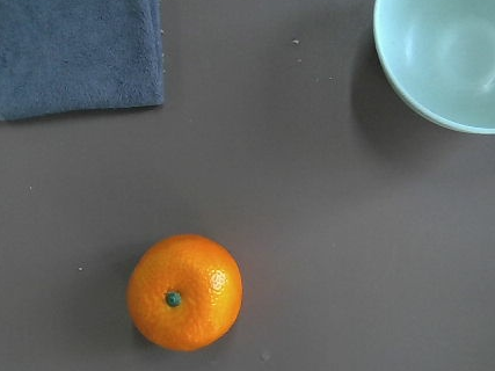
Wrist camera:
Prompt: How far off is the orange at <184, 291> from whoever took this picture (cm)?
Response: Roughly 31.7 centimeters

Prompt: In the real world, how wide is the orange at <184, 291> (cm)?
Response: Roughly 6.9 centimeters

